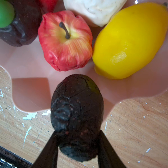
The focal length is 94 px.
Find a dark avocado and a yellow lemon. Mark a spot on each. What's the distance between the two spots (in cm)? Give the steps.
Dark avocado: at (76, 114), depth ≈ 7.8 cm
Yellow lemon: at (131, 42), depth ≈ 8.9 cm
Gap across the image ≈ 7.9 cm
Depth gap = 8.9 - 7.8 = 1.1 cm
Distance = sqrt(gap across the image^2 + depth gap^2) = sqrt(7.9^2 + 1.1^2) = 8.0 cm
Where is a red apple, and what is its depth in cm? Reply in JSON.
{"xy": [65, 40], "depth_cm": 10.1}
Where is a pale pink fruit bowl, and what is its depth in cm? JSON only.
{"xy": [28, 88], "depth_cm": 13.6}
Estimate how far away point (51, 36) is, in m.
0.100
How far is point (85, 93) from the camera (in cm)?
8.6
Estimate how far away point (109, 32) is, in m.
0.097
